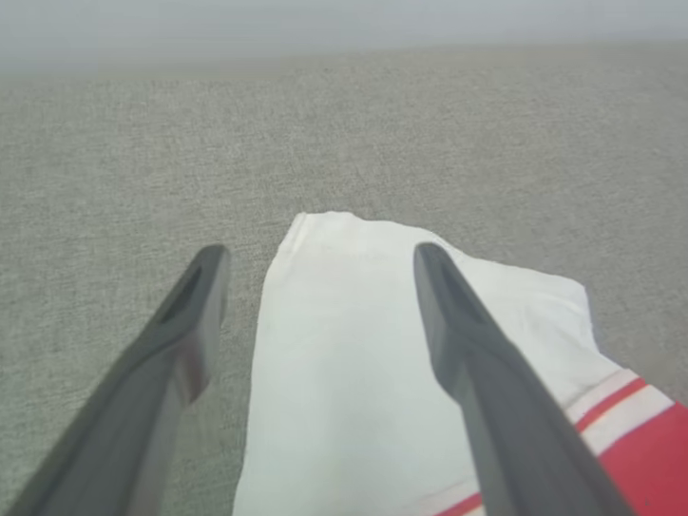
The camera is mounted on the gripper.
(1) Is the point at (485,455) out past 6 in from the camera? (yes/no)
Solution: no
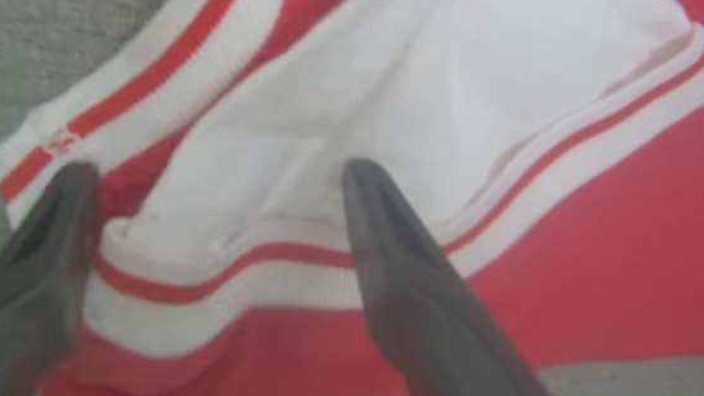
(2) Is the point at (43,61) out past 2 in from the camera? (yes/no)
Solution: yes
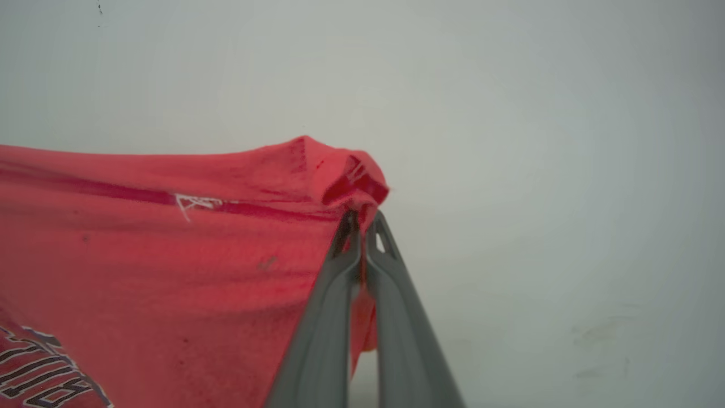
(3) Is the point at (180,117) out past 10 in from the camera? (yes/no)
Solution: yes
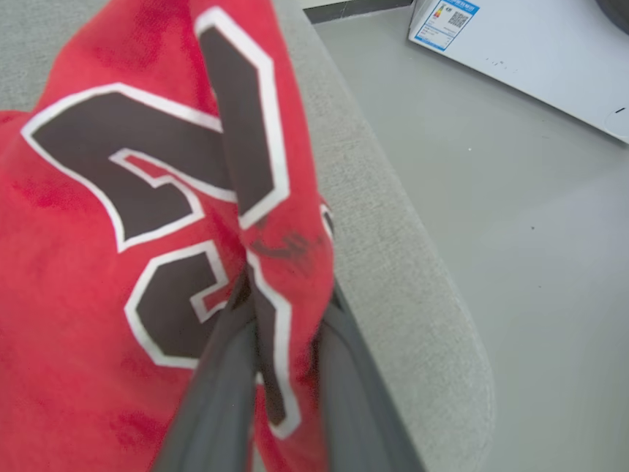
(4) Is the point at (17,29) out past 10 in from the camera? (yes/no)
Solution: no
